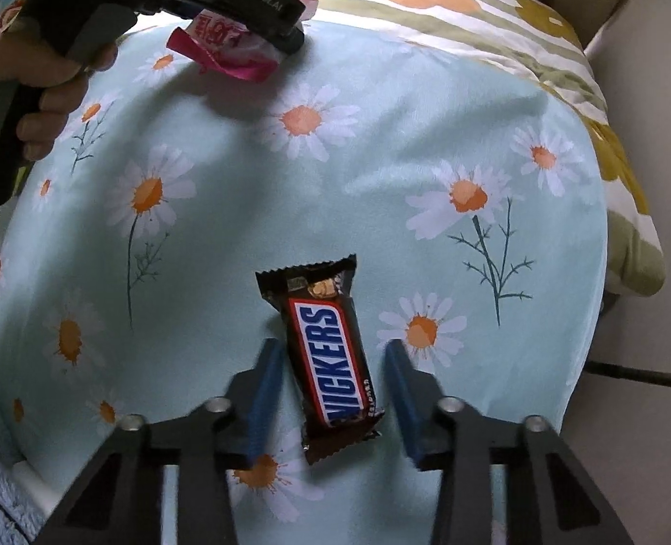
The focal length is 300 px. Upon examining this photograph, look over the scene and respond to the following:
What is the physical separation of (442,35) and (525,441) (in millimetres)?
265

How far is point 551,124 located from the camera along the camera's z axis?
152 millimetres

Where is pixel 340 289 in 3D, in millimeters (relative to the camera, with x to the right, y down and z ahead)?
(2, 7, 117)

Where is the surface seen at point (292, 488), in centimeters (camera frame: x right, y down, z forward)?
(-2.0, 10.1, 11.2)

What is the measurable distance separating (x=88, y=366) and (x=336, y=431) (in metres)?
0.143

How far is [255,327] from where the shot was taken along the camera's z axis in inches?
5.02

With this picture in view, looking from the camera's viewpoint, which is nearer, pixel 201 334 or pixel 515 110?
pixel 201 334

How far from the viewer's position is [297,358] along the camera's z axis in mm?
110

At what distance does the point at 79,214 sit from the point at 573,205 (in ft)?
1.010

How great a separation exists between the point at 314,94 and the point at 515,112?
0.136 metres

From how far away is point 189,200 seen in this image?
0.457ft

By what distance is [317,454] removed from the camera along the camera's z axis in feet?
0.335

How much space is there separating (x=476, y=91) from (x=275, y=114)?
0.134 m

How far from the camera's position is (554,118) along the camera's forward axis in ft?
0.501

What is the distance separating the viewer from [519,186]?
0.468 feet

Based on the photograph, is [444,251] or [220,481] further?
[444,251]

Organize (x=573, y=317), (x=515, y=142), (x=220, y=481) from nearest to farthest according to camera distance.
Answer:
(x=220, y=481), (x=573, y=317), (x=515, y=142)

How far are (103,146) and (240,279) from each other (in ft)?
0.502

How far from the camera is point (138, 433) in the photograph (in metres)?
0.061

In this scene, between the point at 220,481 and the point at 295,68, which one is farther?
the point at 295,68

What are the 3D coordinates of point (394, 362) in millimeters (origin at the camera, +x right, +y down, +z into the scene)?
(22, 34, 107)

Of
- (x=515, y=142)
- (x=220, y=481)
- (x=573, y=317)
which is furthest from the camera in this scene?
(x=515, y=142)

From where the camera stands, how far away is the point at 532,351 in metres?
0.120
